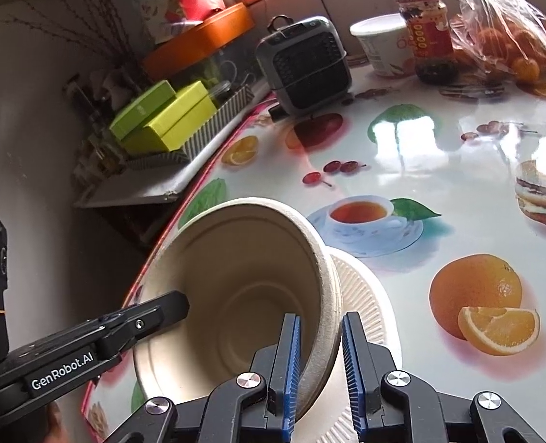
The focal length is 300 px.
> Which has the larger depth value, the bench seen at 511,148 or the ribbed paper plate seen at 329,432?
the bench
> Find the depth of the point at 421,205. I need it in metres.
0.223m
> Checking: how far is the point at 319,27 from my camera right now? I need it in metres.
0.338m
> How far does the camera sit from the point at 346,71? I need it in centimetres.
38.8cm
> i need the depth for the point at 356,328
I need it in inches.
3.9in
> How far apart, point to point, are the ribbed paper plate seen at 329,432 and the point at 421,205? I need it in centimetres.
18.4cm
